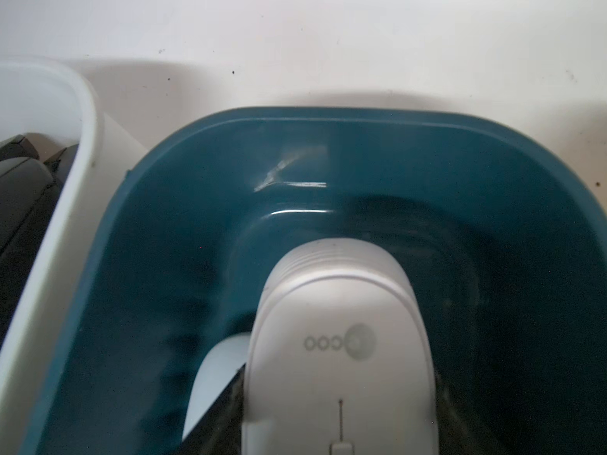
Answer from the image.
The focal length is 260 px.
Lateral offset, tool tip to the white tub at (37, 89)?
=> Left: 15.0 centimeters.
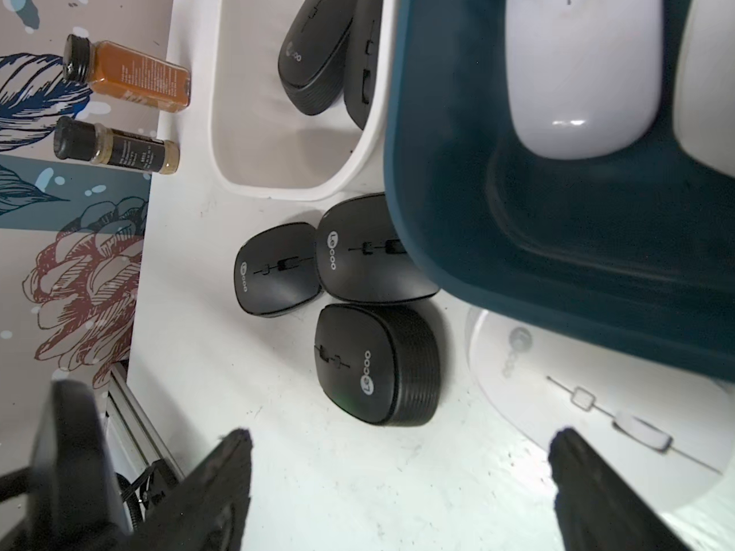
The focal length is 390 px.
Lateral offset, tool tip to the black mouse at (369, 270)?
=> Left: 1.9 centimeters.
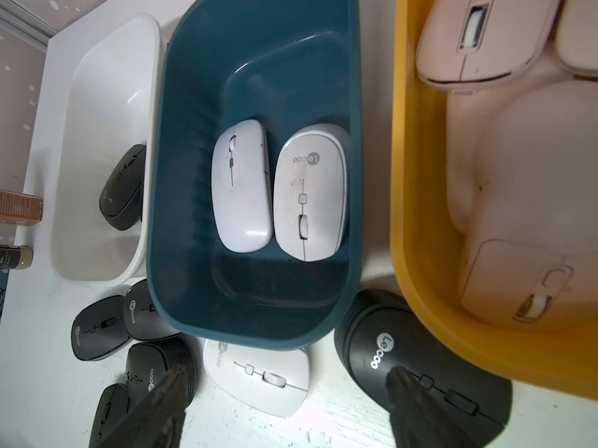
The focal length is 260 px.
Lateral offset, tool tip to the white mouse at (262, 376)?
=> Left: 1.9 centimeters.
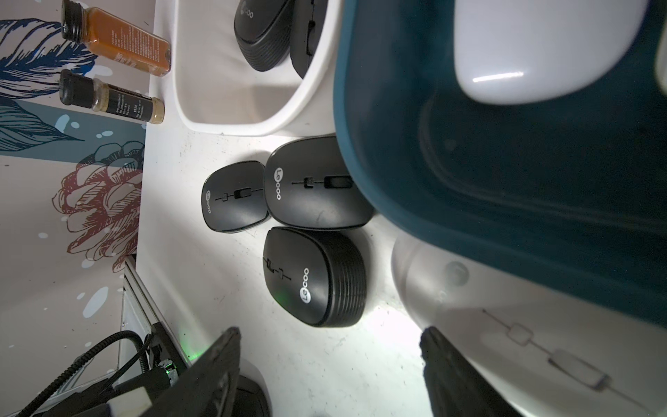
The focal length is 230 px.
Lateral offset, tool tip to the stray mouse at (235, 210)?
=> Left: 8.7 centimeters.
